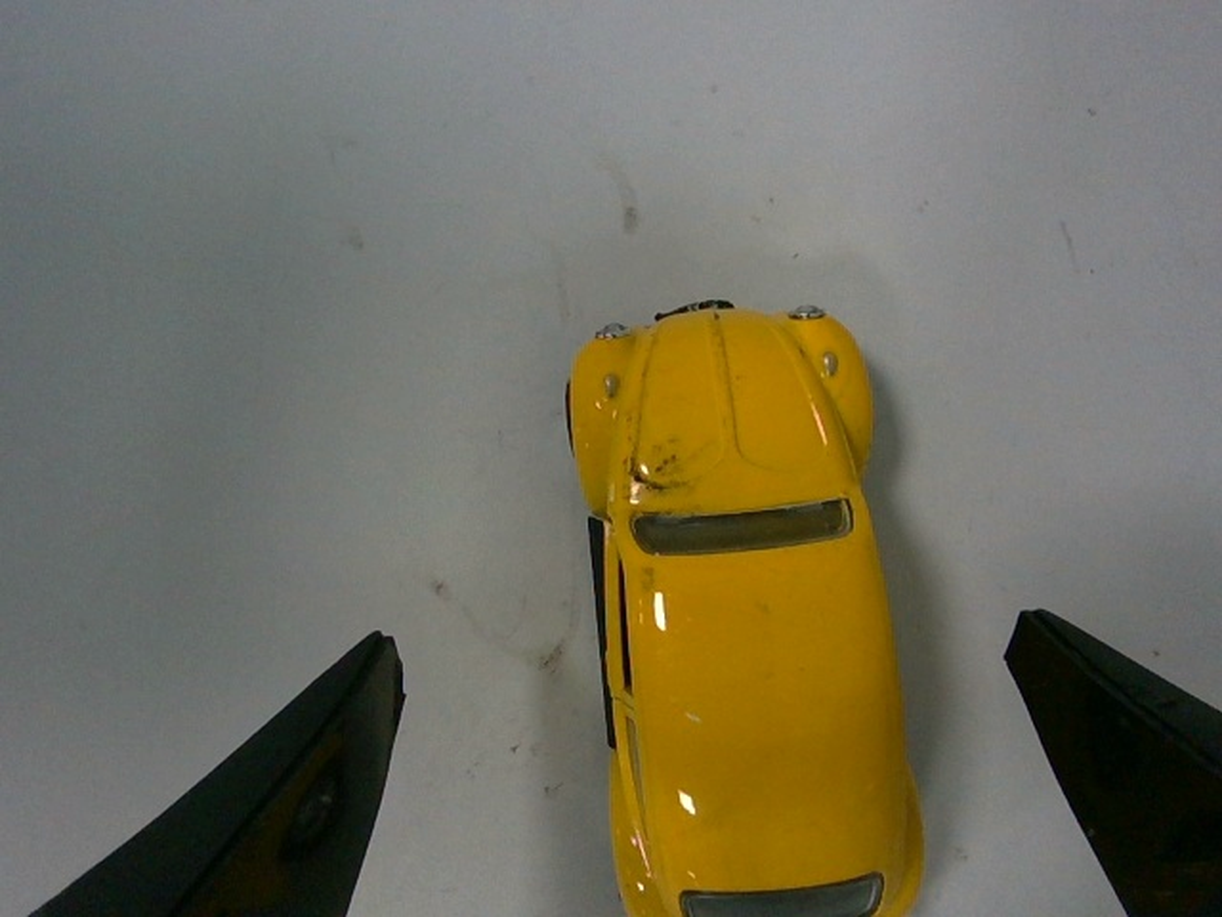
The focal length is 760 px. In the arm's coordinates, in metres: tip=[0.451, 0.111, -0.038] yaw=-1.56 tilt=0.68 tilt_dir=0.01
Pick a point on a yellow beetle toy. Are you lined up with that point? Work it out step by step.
Yellow beetle toy: pixel (755, 650)
Going straight down, the gripper lands at: (669, 637)
Gap right in the image ≈ 0.011 m
Gap up in the image ≈ -0.001 m
Image right, in the arm's axes = (cos(yaw), sin(yaw)) = (cos(-1.56), sin(-1.56)) = (0.011, -1.000)
Image up, in the arm's axes = (-sin(yaw), cos(yaw)) = (1.000, 0.011)
Move = gap right × image right + gap up × image up = 0.011 × (0.011, -1.000) + (-0.001) × (1.000, 0.011) = (-0.001, -0.011) m
New position = tip + move = (0.451, 0.111) + (-0.001, -0.011) = (0.450, 0.100) m
Length of the move = √((-0.001)² + (-0.011)²) = 0.011 m
Lined up (within 0.02 m)? 0.011 < 0.02, so yes
